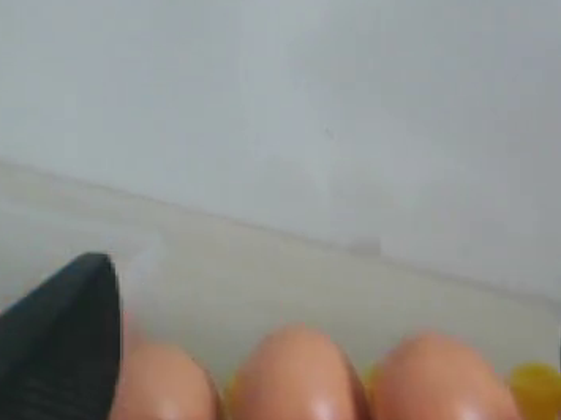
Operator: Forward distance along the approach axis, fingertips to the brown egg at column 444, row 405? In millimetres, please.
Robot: Approximately 71 mm
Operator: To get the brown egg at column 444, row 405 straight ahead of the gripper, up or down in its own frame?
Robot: Down
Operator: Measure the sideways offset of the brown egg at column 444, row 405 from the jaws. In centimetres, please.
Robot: Right 2.7 cm
